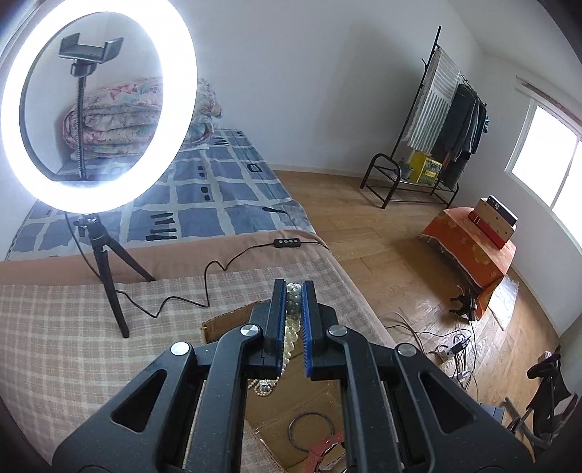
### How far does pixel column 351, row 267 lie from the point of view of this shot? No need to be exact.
1.06 meters from the camera.

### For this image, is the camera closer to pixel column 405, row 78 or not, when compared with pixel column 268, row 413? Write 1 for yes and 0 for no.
0

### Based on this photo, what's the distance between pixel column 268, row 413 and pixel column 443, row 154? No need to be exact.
roughly 2.50 meters

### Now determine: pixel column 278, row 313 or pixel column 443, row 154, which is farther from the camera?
It's pixel column 443, row 154.

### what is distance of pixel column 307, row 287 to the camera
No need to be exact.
About 0.11 meters.

